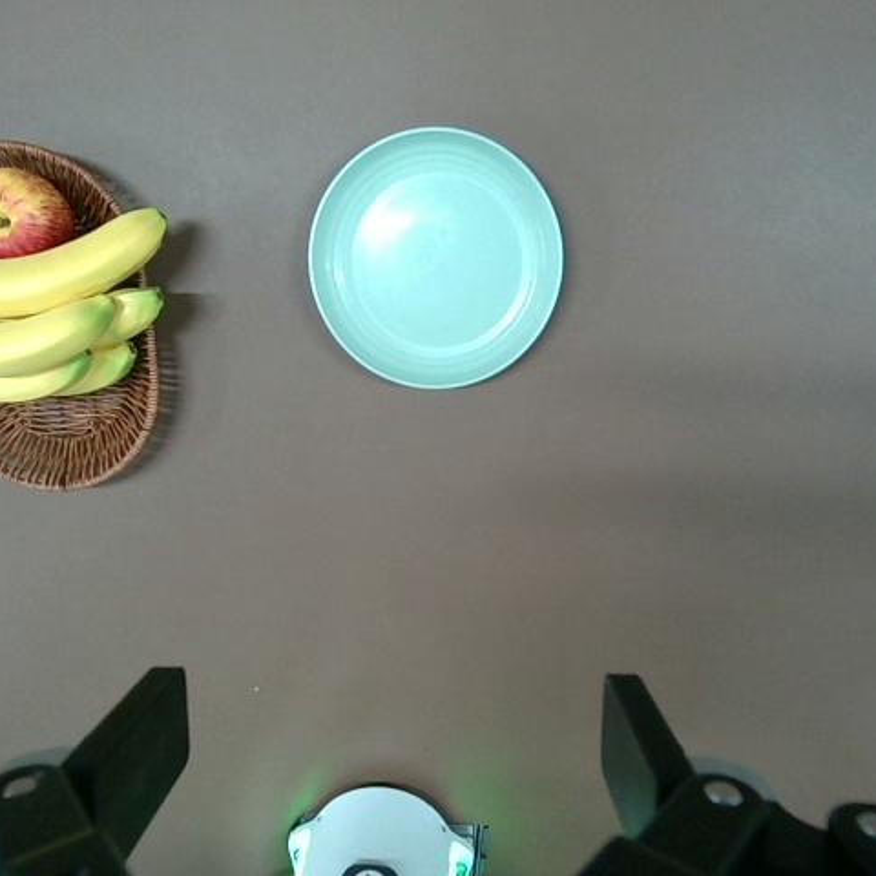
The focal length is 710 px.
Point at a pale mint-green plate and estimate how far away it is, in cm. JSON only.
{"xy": [437, 247], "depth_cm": 56.6}
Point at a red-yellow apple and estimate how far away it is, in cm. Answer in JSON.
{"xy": [10, 210], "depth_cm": 50.7}
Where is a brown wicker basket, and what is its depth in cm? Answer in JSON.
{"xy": [72, 442], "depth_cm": 61.6}
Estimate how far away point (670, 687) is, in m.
0.660
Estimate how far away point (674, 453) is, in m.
0.604
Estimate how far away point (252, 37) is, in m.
0.536
